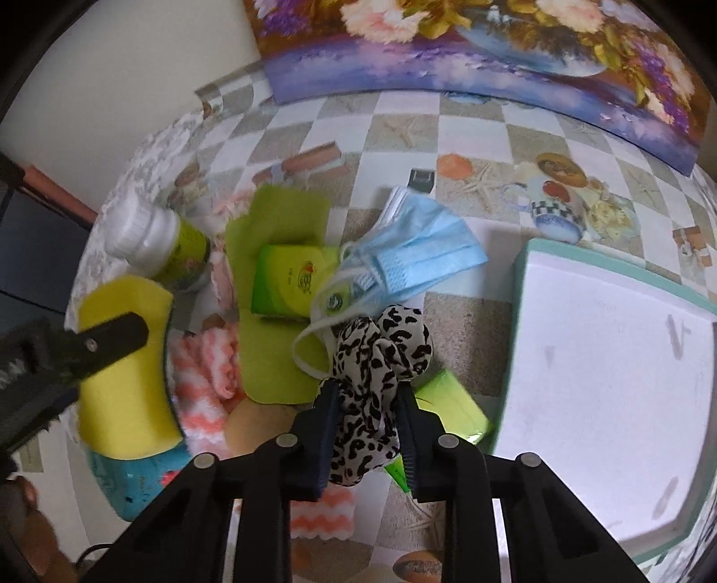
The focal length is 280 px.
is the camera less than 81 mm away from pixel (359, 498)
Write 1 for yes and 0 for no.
0
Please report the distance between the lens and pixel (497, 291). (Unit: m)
~0.164 m
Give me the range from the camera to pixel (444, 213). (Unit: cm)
~16.3 cm
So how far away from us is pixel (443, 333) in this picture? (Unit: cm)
~16.6 cm
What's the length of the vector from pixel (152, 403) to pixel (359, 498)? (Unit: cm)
~13.8 cm
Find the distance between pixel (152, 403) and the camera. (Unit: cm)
~9.5 cm
